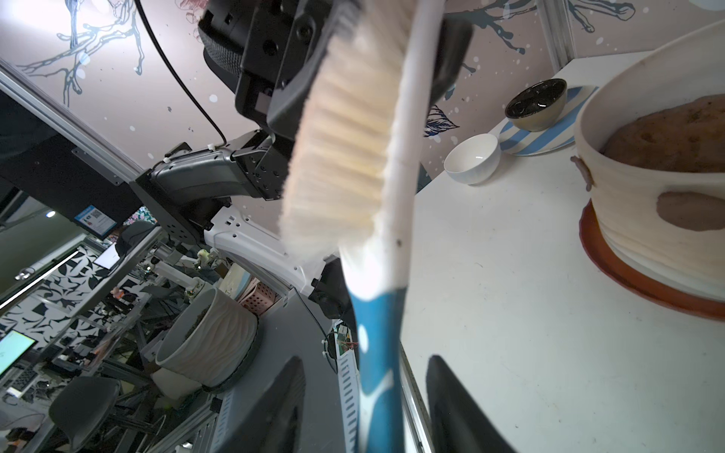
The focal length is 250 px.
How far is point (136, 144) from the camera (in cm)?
59.6
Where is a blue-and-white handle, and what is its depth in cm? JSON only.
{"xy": [378, 313], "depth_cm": 6.4}
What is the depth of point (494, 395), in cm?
31.3
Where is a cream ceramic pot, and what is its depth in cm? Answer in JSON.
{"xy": [205, 357], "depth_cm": 61.5}
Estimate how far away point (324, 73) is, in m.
0.06
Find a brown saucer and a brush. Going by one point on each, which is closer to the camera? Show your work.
Brown saucer: pixel (655, 291), depth ~ 26.0 cm
Brush: pixel (374, 206), depth ~ 6.2 cm
Depths: 6.2 < 26.0
Closer: brush
